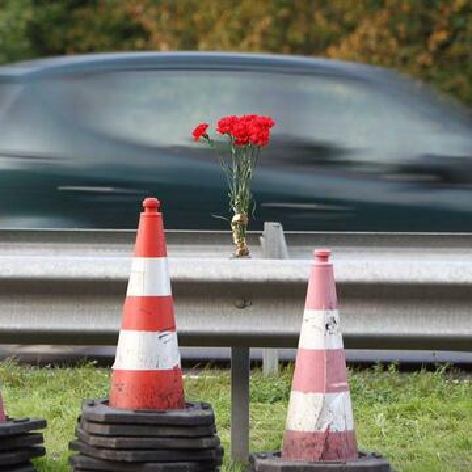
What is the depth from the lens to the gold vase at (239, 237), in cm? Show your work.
Opposite edges: (239, 212), (241, 258)
Real size across the view ≈ 17.8 cm
Apparent size = √((241 − 239)² + (258 − 212)²) = 46 px
Focal length ≈ 3670 px
Depth = focal length × real size ÷ apparent size = 3670 × 17.8 ÷ 46 = 1420.1 cm
